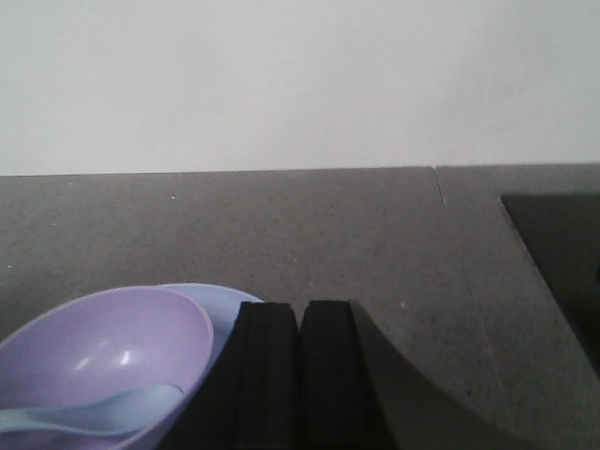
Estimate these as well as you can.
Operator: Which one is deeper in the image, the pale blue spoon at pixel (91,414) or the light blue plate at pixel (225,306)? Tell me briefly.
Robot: The light blue plate, by depth.
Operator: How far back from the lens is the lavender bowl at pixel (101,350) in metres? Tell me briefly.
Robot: 0.322 m, roughly.
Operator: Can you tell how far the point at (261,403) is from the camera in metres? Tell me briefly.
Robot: About 0.078 m from the camera.
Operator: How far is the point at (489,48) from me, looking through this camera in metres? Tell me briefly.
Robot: Roughly 0.546 m from the viewpoint.
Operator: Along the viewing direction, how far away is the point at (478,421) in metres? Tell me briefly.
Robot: The point at (478,421) sits about 0.071 m away.
